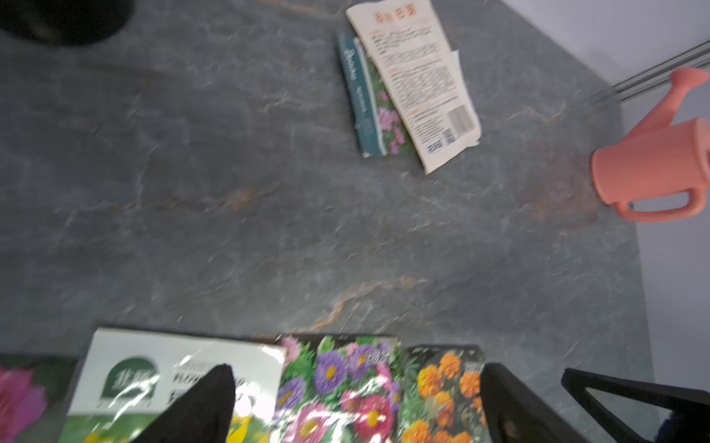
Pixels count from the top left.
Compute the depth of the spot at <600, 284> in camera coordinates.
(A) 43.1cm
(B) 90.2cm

(A)

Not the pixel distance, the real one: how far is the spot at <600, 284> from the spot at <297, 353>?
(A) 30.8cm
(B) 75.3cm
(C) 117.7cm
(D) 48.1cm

(D)

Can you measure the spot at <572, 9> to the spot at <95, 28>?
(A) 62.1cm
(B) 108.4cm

(A)

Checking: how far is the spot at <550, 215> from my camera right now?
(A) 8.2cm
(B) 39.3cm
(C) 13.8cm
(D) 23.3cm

(B)

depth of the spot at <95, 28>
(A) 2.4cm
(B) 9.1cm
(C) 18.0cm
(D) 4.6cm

(C)

